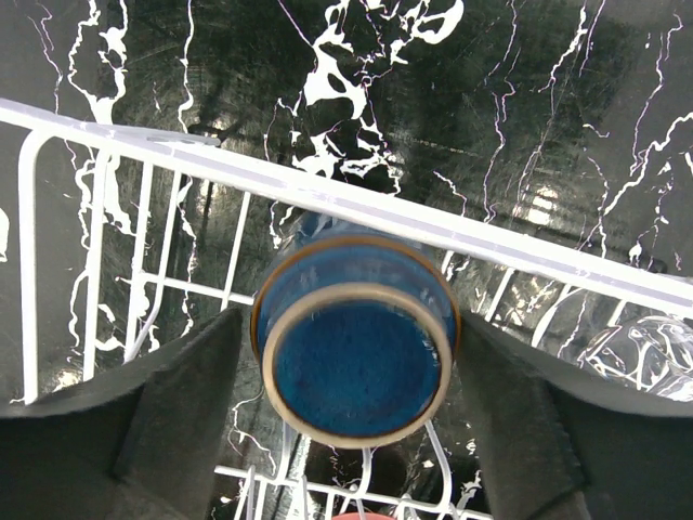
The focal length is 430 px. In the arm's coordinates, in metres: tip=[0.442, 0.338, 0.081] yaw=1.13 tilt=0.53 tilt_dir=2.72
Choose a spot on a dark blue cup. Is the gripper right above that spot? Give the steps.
Dark blue cup: pixel (357, 358)
Spot straight below the gripper: (345, 319)
Gap right in the image ≈ 0.004 m
Gap up in the image ≈ 0.011 m, ignoring height (the point only appears below the landing spot because of the viewpoint)
Image right, in the arm's axes = (cos(yaw), sin(yaw)) = (cos(1.13), sin(1.13)) = (0.427, 0.904)
Image up, in the arm's axes = (-sin(yaw), cos(yaw)) = (-0.904, 0.427)
Move = gap right × image right + gap up × image up = 0.004 × (0.427, 0.904) + 0.011 × (-0.904, 0.427) = (-0.008, 0.008) m
Goal = tip + move = (0.442, 0.338) + (-0.008, 0.008) = (0.434, 0.346) m
Distance to move = √((-0.008)² + 0.008²) = 0.011 m
Lined up (within 0.02 m)? 0.011 < 0.02, so yes
